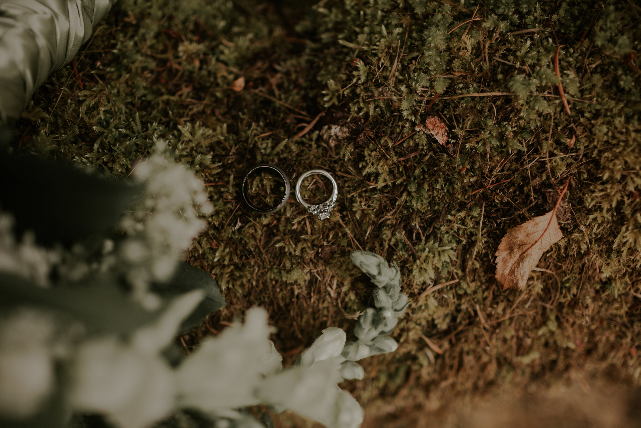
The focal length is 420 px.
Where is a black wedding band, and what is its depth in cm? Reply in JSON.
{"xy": [286, 188], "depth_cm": 19.2}
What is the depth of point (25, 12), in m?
0.16
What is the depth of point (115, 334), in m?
0.13
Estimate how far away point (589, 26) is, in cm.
18.4
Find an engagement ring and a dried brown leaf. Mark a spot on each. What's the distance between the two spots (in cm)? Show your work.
Engagement ring: at (323, 206), depth ~ 19.4 cm
Dried brown leaf: at (526, 247), depth ~ 19.0 cm
Gap across the image ~ 9.4 cm
Depth gap = 19.4 - 19.0 = 0.4 cm
Straight-line distance = sqrt(gap across the image**2 + depth gap**2) = sqrt(9.4**2 + 0.4**2) = 9.4 cm
